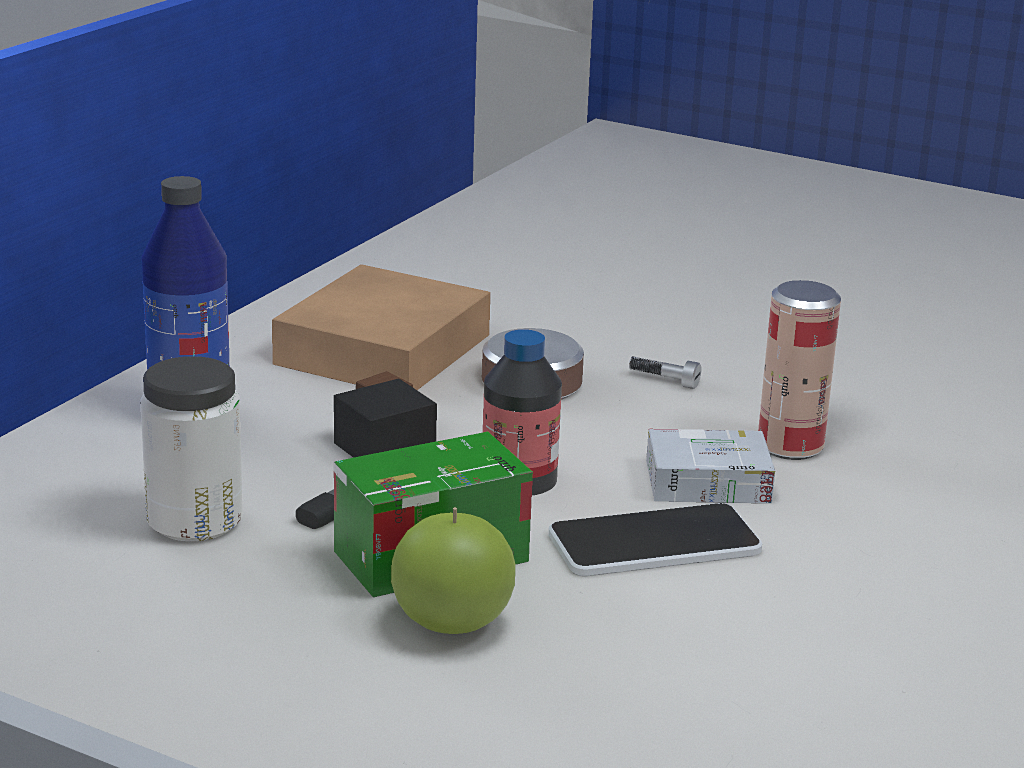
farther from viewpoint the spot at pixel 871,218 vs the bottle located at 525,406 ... The spot at pixel 871,218.
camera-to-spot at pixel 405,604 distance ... 1.23 meters.
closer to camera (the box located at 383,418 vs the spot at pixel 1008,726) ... The spot at pixel 1008,726.
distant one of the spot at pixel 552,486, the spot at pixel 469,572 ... The spot at pixel 552,486.
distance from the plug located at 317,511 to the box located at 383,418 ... 0.11 meters.
